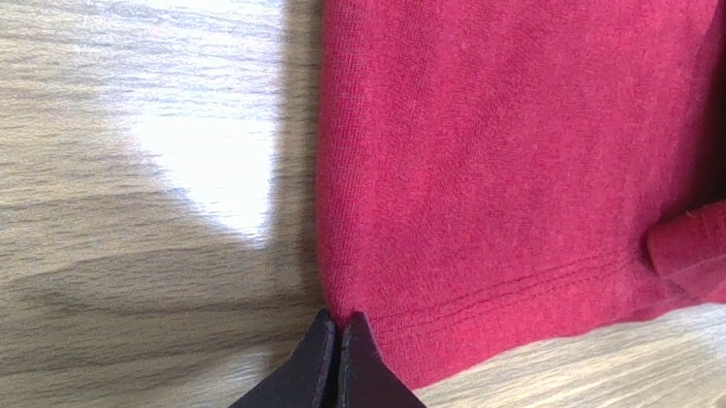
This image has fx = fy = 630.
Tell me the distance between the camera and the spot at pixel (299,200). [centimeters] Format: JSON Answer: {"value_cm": 14.6}
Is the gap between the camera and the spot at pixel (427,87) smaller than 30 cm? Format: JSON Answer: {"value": true}
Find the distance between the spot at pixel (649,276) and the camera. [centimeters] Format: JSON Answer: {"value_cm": 22.9}
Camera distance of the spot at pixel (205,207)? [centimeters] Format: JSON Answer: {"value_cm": 13.4}
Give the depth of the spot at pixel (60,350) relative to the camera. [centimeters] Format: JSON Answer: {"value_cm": 12.6}
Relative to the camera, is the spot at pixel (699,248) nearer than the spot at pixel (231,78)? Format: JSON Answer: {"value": false}
